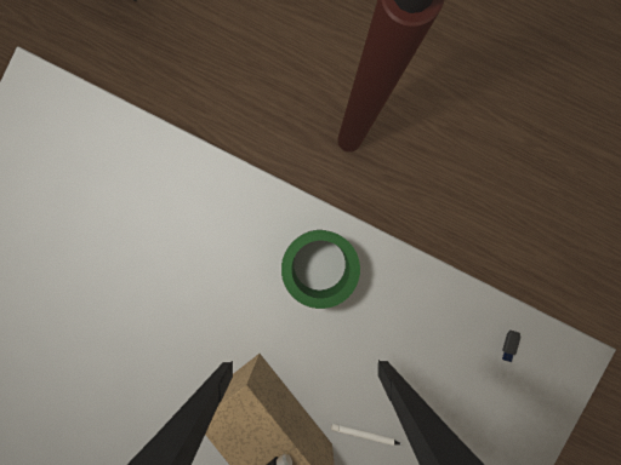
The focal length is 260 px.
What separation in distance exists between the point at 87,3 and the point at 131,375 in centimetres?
133.7

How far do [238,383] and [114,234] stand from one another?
28.1cm

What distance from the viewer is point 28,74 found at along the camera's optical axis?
38.9cm

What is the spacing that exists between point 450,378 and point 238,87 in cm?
107.1

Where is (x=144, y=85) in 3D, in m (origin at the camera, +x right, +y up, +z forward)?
(-0.616, 0.548, 0.985)

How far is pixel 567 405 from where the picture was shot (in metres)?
0.395

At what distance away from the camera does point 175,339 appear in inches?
15.59

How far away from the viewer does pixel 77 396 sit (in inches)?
15.69

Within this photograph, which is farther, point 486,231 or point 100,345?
point 486,231

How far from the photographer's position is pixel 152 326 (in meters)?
0.396

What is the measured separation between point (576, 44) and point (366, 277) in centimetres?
131.1

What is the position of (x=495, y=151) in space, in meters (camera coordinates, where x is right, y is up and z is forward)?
(0.687, 0.300, 0.983)

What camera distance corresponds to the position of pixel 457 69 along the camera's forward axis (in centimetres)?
97.8

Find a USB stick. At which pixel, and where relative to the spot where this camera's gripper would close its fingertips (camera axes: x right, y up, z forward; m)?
(511, 345), offset (0.295, -0.094, 0.248)

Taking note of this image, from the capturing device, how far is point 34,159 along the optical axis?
39.2cm

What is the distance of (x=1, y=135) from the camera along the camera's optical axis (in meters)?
0.391

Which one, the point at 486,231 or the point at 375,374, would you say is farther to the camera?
the point at 486,231

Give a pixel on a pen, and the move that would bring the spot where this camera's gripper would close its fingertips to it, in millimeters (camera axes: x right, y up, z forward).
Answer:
(364,435), offset (82, -227, 250)

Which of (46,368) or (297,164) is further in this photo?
(297,164)

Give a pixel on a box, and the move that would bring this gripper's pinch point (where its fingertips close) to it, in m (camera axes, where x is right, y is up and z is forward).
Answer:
[266,422], offset (-0.050, -0.154, 0.176)
